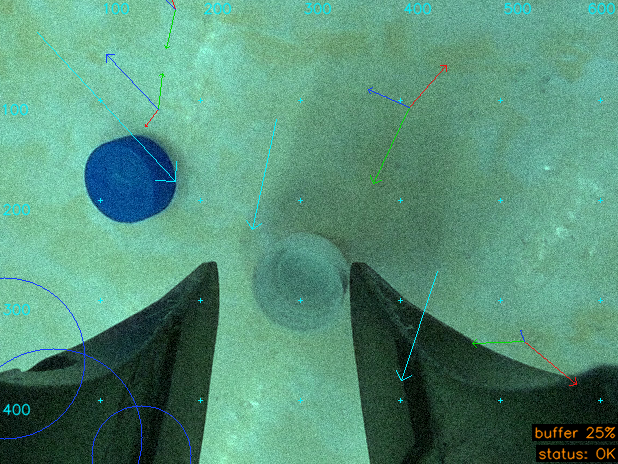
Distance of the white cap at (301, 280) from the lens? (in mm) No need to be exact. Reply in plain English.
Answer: I'd say 151 millimeters.
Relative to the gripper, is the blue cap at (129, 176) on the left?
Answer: Yes
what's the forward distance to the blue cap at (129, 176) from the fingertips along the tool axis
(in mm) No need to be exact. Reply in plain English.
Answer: I'd say 30 millimeters.
